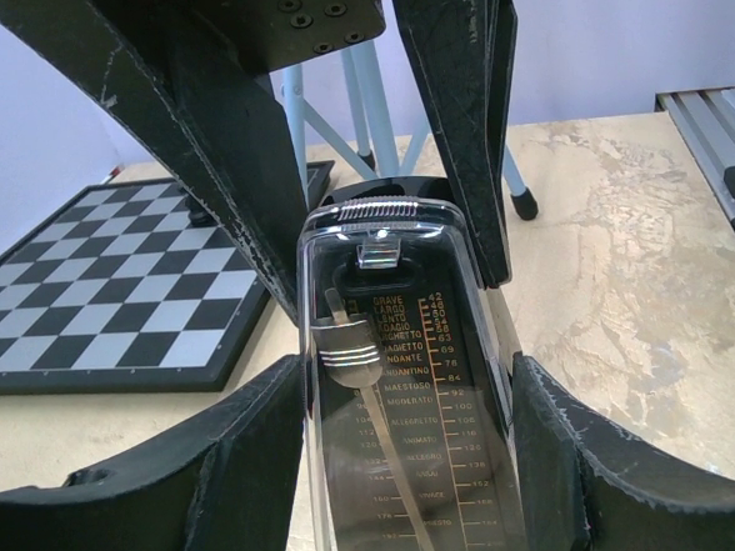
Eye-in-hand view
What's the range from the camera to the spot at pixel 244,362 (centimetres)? approximately 40.1 centimetres
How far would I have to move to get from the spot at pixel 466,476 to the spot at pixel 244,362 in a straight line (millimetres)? approximately 292 millimetres
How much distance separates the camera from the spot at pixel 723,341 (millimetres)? approximately 311 millimetres
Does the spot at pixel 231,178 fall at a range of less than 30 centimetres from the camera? yes
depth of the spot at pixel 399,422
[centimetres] approximately 13.1 centimetres
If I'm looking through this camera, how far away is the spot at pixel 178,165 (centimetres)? approximately 12.4 centimetres
